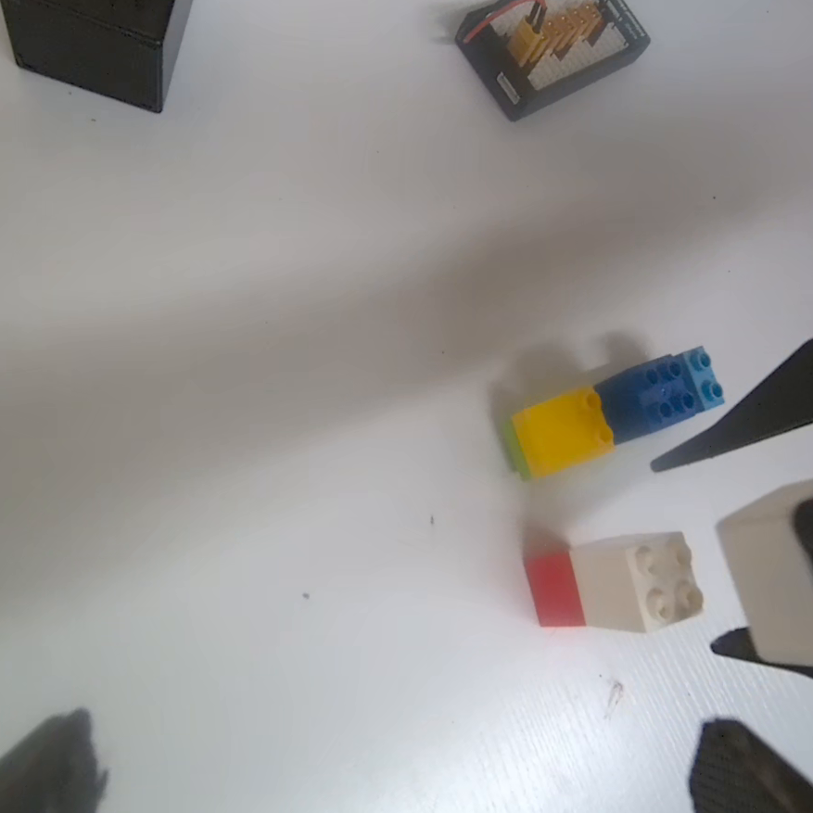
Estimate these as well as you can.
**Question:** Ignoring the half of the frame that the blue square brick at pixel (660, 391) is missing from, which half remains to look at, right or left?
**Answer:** Right.

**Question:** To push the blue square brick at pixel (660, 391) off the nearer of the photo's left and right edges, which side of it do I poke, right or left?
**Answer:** Left.

